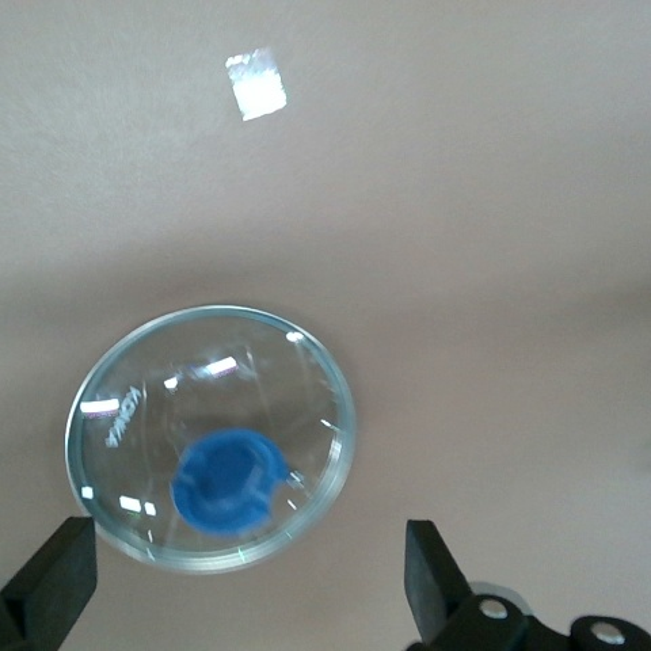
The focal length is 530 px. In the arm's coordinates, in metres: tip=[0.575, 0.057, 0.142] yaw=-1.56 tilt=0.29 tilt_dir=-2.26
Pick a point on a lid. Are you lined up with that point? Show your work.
Lid: pixel (187, 494)
Going straight down, the gripper lands at: (209, 370)
Offset right in the image ≈ -0.019 m
Offset up in the image ≈ -0.048 m
Image right, in the arm's axes = (cos(yaw), sin(yaw)) = (cos(-1.56), sin(-1.56)) = (0.011, -1.000)
Image up, in the arm's axes = (-sin(yaw), cos(yaw)) = (1.000, 0.011)
Move = offset right × image right + offset up × image up = -0.019 × (0.011, -1.000) + (-0.048) × (1.000, 0.011) = (-0.048, 0.018) m
New position = tip + move = (0.575, 0.057) + (-0.048, 0.018) = (0.527, 0.075) m
Length of the move = √((-0.048)² + 0.018²) = 0.051 m
Lined up (within 0.02 m)? 0.051 ≥ 0.02, so no
